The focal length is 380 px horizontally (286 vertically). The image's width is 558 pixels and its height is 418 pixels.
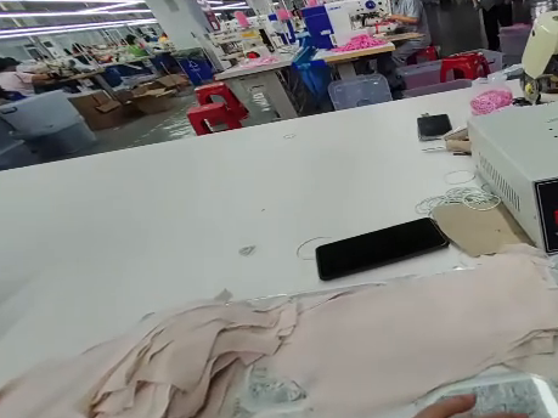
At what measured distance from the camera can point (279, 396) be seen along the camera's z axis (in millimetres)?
354

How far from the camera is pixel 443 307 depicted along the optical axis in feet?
1.123

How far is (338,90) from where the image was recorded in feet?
10.373

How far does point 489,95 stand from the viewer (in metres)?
0.788

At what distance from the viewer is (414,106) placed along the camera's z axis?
92.5cm

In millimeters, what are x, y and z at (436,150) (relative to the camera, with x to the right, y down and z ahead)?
(312, -156, 710)

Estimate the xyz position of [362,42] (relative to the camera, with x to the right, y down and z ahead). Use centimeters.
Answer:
(64.1, -174.4, 286.7)

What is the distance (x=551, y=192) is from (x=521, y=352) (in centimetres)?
20.1

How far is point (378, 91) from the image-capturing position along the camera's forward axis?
122.50 inches

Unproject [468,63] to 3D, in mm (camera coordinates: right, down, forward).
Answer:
(1824, -1933, 3320)

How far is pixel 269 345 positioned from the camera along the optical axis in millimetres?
395

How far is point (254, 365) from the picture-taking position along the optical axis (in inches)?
15.62

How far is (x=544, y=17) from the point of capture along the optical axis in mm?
617

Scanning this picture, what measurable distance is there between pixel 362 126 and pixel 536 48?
467 millimetres
